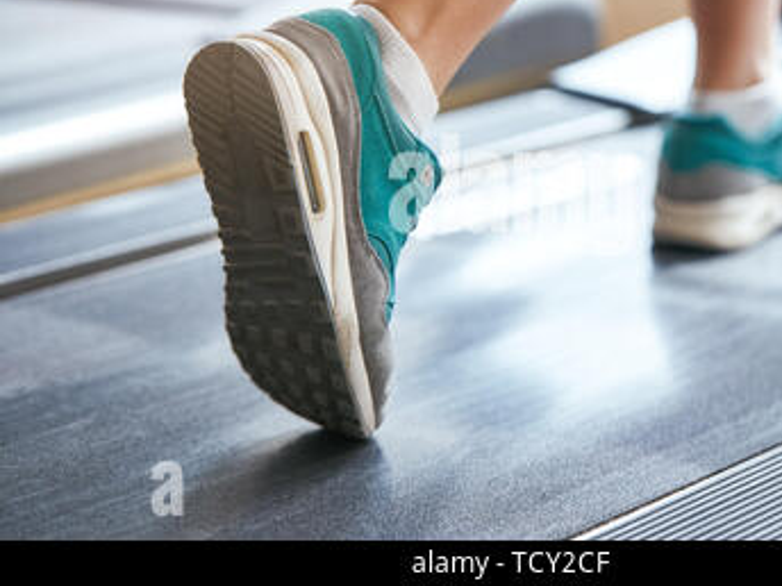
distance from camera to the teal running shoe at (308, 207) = 1.32 metres
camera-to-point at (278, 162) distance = 1.31 metres
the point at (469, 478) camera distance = 1.38 metres
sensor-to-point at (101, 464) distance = 1.40 metres
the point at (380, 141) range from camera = 1.36 metres
